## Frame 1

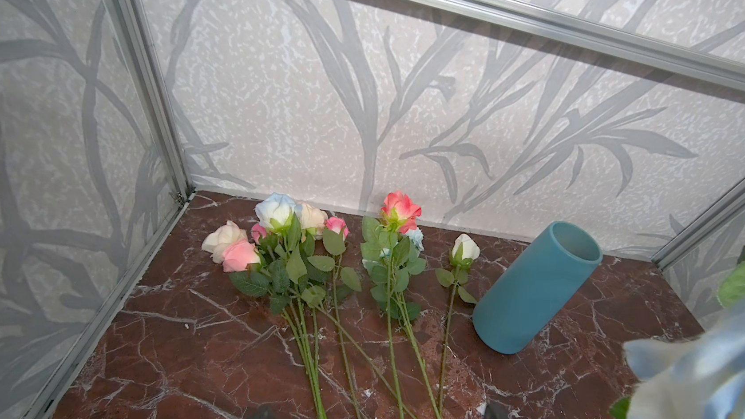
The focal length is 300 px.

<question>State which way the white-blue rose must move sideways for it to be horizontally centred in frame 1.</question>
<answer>Left.</answer>
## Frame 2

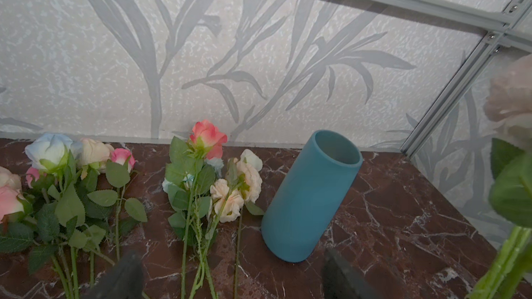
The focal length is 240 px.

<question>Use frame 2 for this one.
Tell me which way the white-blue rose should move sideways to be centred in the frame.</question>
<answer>Right.</answer>
